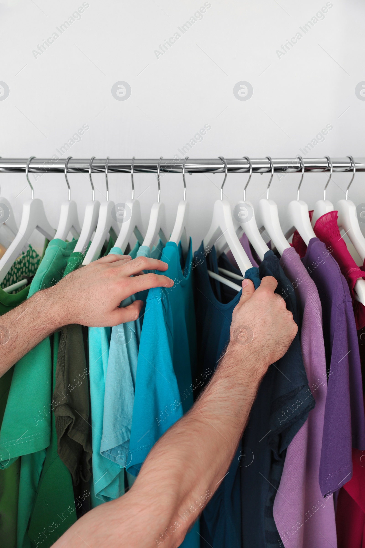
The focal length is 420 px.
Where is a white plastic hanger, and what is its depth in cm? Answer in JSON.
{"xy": [226, 229], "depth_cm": 70.9}
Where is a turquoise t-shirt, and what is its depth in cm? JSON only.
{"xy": [97, 387], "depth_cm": 59.6}
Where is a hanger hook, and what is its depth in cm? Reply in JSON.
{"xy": [250, 175], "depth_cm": 74.4}
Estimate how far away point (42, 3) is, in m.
0.99
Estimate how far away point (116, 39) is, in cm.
99.9
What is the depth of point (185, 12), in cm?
100.1
